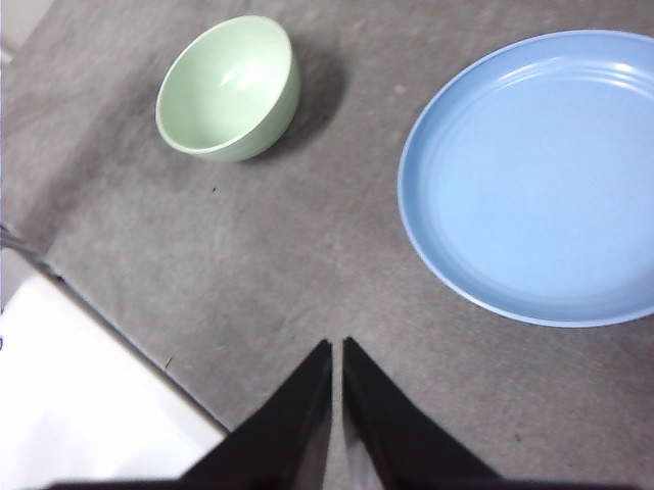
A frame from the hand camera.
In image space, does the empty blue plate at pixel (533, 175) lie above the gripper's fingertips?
yes
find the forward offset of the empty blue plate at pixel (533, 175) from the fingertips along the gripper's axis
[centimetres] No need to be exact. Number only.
20
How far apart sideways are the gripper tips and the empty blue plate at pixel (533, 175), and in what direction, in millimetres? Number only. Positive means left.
-134
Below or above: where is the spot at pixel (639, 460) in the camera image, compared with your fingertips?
below
